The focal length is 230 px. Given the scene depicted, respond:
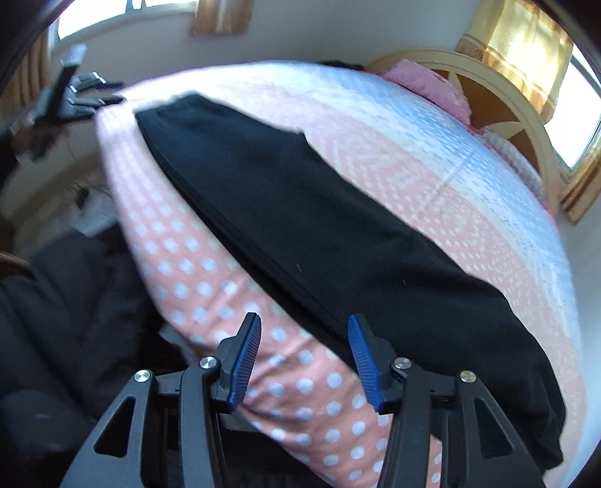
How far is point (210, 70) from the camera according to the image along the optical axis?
0.49 meters

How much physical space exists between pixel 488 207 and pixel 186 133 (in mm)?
555

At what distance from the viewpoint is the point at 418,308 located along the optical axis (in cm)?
16.7

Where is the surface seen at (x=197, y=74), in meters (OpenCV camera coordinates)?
(-0.302, -0.527, 0.449)

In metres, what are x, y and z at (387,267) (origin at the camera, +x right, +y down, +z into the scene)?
(0.070, 0.007, 0.180)

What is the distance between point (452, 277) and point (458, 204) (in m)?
0.20

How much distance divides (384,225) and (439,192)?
198 mm

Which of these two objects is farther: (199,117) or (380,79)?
(380,79)

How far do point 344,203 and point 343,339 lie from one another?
0.426 ft

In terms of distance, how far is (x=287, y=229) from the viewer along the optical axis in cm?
19.0

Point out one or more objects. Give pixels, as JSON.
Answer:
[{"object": "curved wooden headboard", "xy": [500, 94]}]

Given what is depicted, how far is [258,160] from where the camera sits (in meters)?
0.23

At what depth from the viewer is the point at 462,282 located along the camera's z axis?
187 mm

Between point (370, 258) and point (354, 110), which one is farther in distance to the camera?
point (354, 110)

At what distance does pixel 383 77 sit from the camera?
41.86 inches

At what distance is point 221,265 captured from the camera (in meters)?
0.17

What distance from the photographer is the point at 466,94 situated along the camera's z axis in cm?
100.1

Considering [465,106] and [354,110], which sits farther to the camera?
[465,106]
